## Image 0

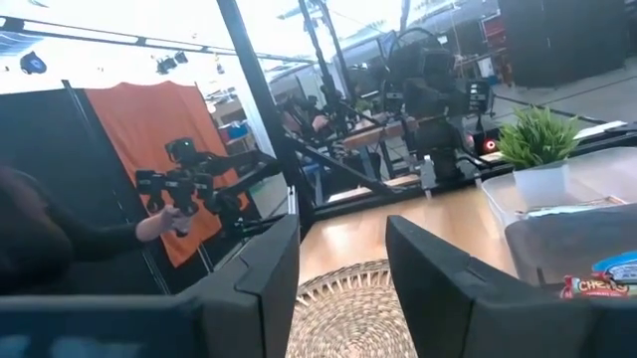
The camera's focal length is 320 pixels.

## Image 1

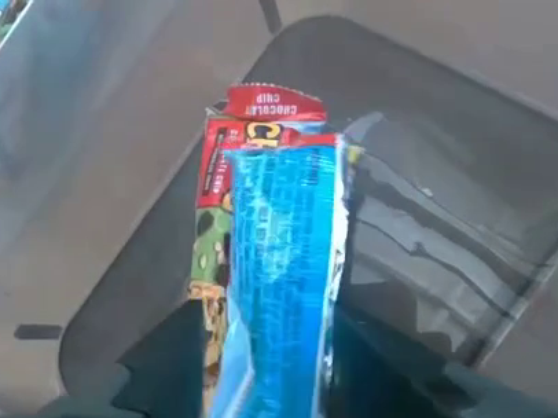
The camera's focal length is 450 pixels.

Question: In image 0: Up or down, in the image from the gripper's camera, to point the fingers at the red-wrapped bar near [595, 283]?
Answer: down

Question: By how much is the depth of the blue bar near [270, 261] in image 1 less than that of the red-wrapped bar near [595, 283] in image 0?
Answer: 18.2 cm

